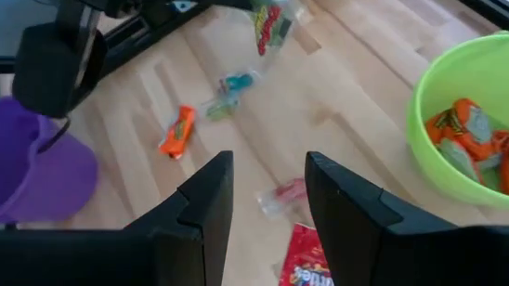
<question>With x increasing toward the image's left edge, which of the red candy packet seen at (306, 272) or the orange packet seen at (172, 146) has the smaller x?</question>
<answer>The red candy packet.</answer>
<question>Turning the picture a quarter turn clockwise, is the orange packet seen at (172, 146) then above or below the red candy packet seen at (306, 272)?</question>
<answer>Above.</answer>
